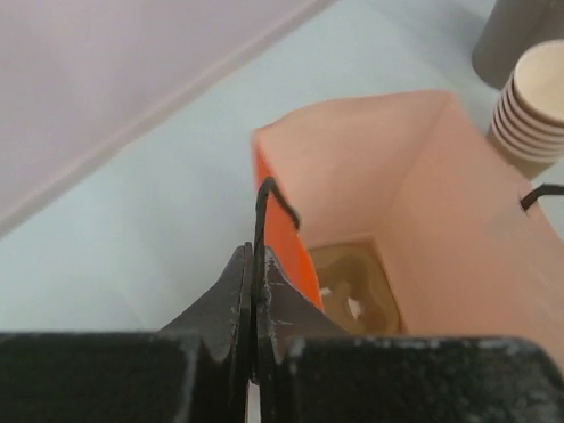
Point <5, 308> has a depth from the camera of 50.6 cm.
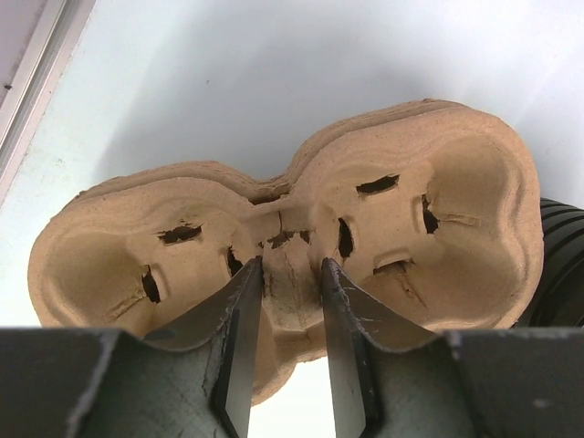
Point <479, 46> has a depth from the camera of 20.3 cm.
